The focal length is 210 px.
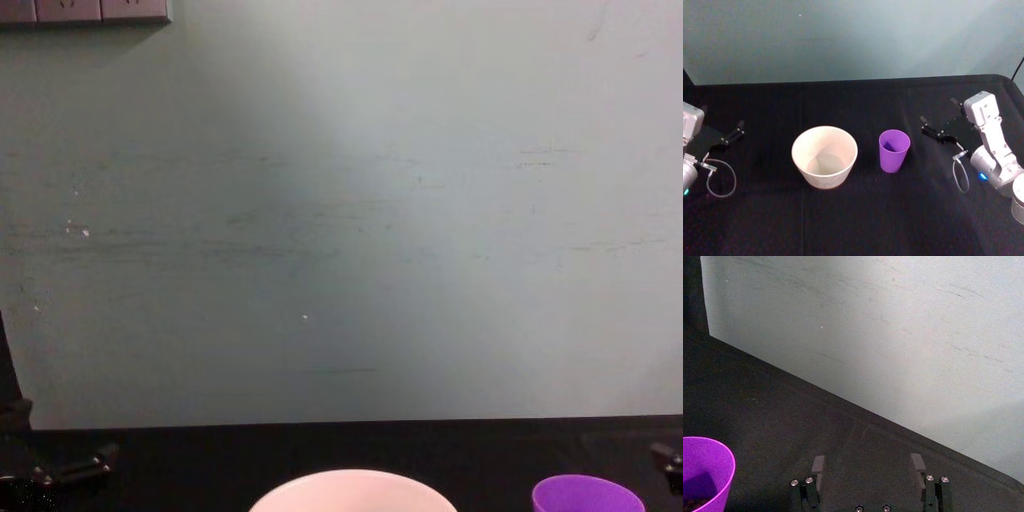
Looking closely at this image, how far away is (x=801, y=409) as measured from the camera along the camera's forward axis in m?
0.358

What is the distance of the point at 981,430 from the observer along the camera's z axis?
26.09 inches

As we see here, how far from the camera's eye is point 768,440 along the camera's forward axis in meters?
0.284

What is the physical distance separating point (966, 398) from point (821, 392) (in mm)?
470

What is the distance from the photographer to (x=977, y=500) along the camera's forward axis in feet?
1.035

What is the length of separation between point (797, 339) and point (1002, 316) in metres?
0.625

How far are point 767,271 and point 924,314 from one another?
1.745ft

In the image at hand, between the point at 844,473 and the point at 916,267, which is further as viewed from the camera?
the point at 916,267

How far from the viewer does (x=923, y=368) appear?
651 mm

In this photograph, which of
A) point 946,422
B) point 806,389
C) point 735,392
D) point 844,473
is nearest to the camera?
point 844,473

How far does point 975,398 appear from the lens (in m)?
0.633

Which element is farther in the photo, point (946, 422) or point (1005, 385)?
point (946, 422)

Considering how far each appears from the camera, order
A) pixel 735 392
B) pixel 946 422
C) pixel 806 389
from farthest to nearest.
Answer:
1. pixel 946 422
2. pixel 806 389
3. pixel 735 392

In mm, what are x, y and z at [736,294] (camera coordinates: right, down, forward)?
(-432, -332, 770)

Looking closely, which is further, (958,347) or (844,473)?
(958,347)

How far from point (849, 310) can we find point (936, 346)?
11.27 inches

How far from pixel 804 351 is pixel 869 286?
31.8cm

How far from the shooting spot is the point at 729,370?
0.391 meters

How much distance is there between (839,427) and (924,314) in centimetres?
43.0

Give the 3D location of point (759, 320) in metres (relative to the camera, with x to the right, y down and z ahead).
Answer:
(-0.349, -0.239, 0.777)

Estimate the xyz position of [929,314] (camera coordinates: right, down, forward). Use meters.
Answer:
(0.217, -0.198, 0.591)

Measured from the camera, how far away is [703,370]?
37.0cm

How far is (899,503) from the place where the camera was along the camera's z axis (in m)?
0.261
